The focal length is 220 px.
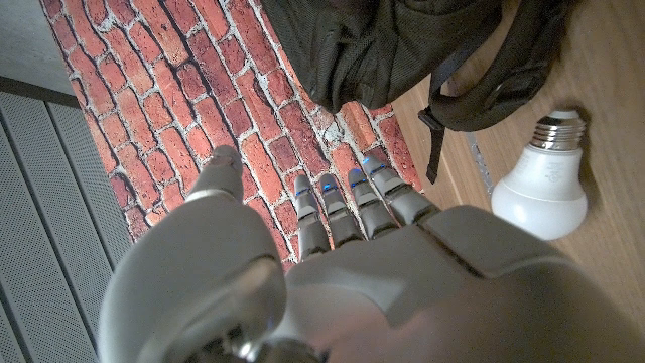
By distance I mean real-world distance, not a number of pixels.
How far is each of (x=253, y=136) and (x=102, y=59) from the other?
48.6cm

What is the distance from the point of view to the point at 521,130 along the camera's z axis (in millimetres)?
216

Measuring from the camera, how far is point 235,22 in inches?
23.06

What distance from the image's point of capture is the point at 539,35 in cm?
14.2

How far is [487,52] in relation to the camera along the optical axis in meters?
0.221

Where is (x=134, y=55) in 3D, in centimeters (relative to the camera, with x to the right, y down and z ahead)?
(-51.1, -33.7, 62.6)

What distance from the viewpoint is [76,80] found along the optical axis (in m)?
0.659

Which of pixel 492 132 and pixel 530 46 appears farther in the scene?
pixel 492 132

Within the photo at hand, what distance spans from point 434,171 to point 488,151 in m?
0.176

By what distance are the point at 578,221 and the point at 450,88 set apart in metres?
0.197

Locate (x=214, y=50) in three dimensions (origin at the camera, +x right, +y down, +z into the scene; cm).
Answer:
(-27.9, -33.7, 60.4)

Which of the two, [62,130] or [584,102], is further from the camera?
[62,130]

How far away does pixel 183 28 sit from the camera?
1.971 ft

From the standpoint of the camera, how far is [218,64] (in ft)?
1.995

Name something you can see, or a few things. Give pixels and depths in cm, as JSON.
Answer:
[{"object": "bulb", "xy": [545, 180], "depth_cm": 17.0}]

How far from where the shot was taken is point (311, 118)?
1.932ft

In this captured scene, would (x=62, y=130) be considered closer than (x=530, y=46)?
No

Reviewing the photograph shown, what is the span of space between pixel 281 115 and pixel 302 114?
0.188 feet
